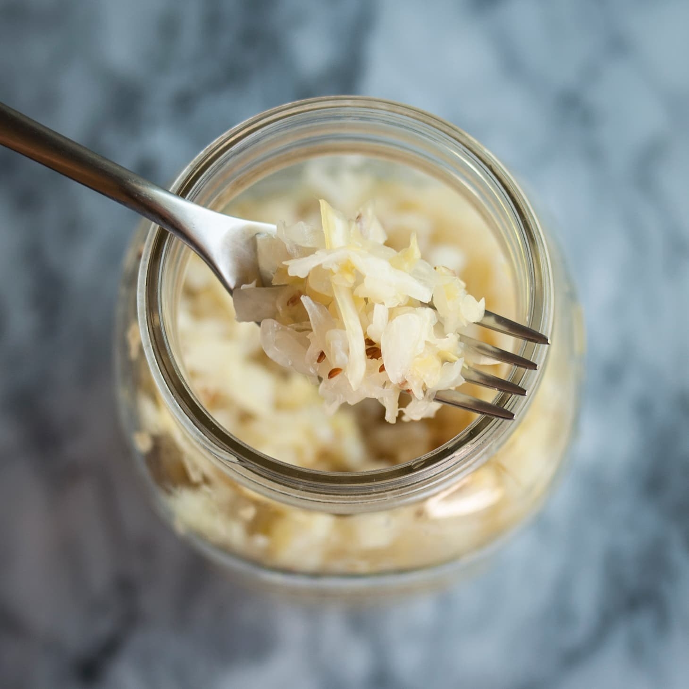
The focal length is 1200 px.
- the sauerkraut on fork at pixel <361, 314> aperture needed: 4.9 cm
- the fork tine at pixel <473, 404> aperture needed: 0.3 cm
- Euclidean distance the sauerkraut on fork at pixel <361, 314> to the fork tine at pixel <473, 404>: 3.1 cm
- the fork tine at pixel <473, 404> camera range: 25.1 cm
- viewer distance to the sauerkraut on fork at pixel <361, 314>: 24.6 cm
